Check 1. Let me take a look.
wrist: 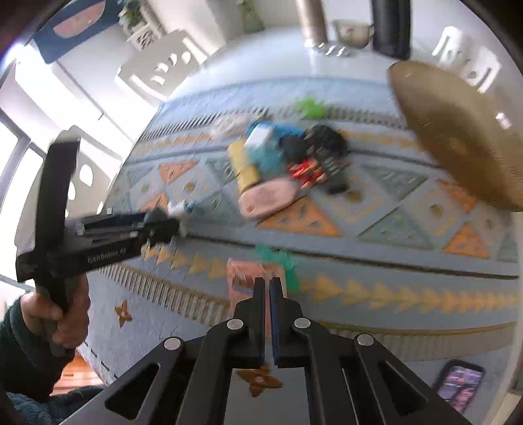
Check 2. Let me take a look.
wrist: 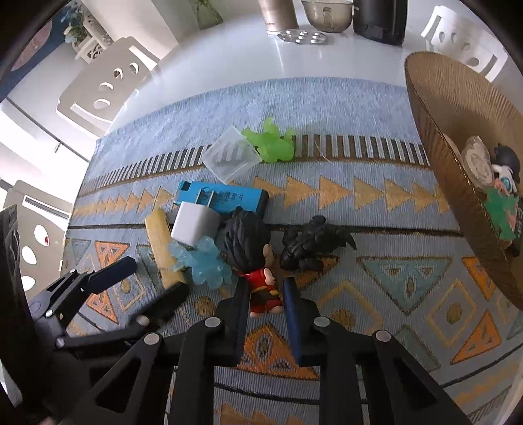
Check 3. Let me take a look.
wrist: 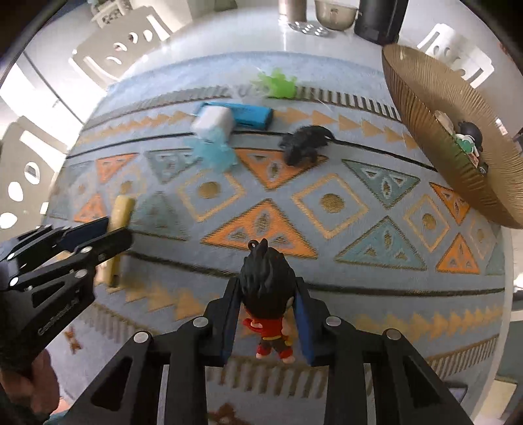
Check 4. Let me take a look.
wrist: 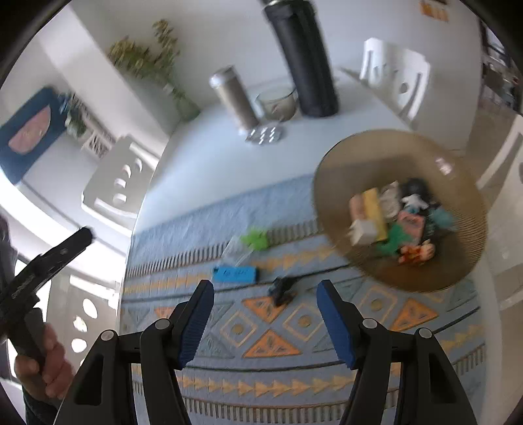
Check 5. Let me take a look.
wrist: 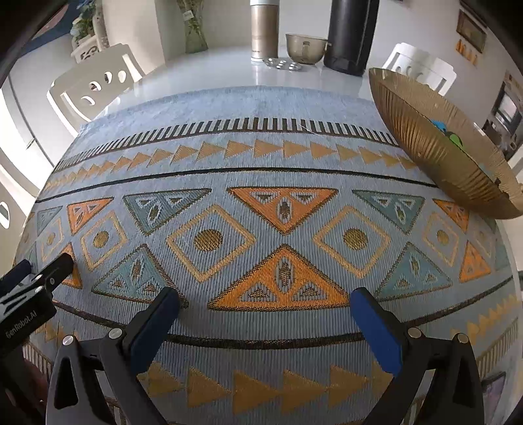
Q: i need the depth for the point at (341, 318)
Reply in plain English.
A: 10.1 cm.
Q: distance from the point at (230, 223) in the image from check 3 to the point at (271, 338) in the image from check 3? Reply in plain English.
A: About 8.6 cm.
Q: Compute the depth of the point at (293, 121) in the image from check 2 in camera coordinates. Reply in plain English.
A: The depth is 16.9 cm.
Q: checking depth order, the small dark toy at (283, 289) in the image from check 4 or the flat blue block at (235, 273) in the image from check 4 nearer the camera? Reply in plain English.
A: The nearer one is the small dark toy.
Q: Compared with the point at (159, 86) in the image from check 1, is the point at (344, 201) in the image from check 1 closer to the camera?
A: Yes.
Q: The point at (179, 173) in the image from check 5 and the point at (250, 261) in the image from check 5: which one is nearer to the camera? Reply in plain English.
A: The point at (250, 261) in the image from check 5, by the look of it.
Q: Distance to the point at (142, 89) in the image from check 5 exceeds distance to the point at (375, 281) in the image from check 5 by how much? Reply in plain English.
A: The gap is 19.8 cm.
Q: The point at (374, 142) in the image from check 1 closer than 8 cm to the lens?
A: No.
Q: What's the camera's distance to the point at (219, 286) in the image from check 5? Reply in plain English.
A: It's about 11.2 cm away.
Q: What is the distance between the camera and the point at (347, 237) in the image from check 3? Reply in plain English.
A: The camera is 13.9 cm from the point at (347, 237) in the image from check 3.
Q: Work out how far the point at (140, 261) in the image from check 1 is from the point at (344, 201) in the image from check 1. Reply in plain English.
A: About 23.8 cm.
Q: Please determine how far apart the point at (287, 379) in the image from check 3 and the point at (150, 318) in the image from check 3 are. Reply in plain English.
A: That's roughly 11.4 cm.
